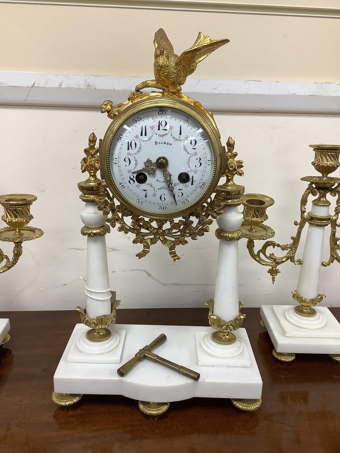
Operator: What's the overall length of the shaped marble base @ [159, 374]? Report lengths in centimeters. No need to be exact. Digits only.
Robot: 20
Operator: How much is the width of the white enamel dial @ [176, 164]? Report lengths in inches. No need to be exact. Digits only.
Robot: 4
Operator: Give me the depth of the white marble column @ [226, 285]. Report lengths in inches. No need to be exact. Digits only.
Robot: 19
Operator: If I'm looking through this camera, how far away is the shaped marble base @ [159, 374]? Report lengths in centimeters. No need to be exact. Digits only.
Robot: 47
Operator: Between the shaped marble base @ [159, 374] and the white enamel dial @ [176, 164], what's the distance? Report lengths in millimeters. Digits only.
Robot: 208
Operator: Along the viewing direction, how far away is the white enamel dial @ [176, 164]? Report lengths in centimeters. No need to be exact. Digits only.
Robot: 44
